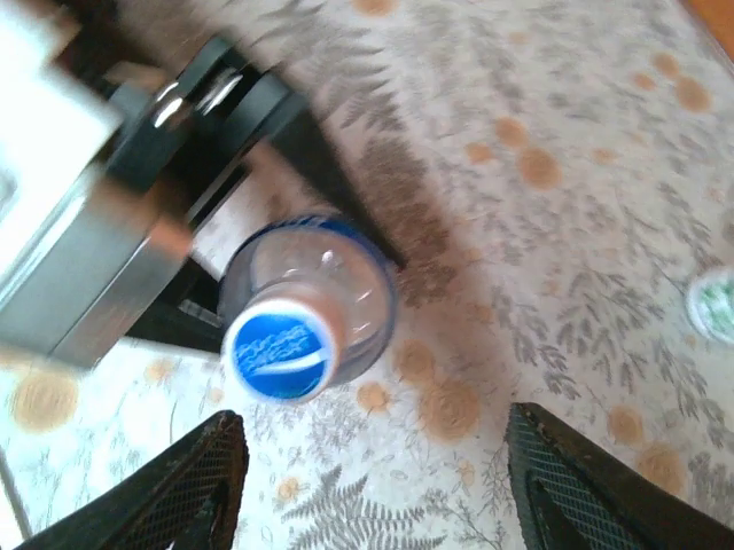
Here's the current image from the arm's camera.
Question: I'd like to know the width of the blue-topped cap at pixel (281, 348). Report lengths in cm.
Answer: roughly 3 centimeters

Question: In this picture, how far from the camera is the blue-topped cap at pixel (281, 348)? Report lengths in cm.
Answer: The camera is 11 centimeters from the blue-topped cap at pixel (281, 348).

